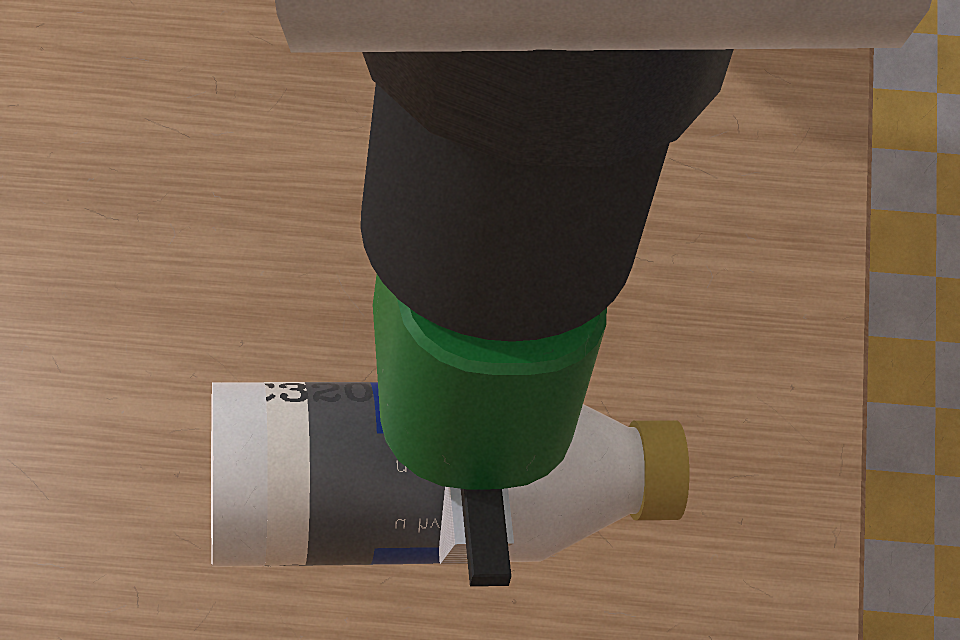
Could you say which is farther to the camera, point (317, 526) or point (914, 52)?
point (914, 52)

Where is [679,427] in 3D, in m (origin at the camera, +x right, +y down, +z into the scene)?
(0.059, 0.032, 0.571)

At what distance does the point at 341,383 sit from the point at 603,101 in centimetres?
19.9

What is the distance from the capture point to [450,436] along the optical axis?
1.570 feet

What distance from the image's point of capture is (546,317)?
451 millimetres

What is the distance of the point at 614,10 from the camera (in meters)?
0.344

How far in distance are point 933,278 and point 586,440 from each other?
1.036 m

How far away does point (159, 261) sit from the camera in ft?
2.373

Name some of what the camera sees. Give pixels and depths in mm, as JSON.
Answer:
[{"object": "bottle", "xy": [371, 509], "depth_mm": 538}]

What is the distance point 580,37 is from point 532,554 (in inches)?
9.12

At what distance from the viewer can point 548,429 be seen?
482 millimetres

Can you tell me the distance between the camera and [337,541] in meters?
0.542

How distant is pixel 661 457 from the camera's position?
563 millimetres

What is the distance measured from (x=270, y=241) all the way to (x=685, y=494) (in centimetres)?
22.9

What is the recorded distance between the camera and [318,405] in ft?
1.787

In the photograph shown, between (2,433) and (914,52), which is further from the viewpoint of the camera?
(914,52)

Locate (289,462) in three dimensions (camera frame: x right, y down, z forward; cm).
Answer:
(-5.3, 4.0, 53.4)

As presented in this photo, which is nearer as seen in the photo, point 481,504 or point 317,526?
point 481,504
